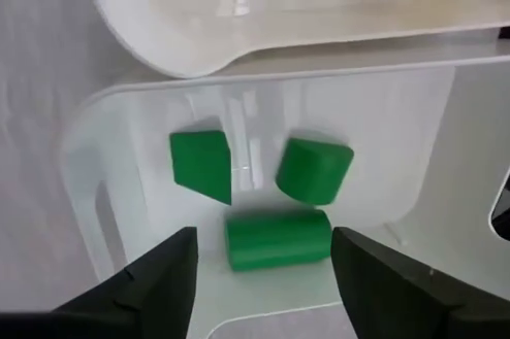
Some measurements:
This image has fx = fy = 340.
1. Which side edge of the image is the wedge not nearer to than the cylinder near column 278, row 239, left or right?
right
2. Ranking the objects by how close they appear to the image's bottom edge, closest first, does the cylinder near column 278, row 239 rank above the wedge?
yes
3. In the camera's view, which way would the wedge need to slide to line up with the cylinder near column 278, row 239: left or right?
right
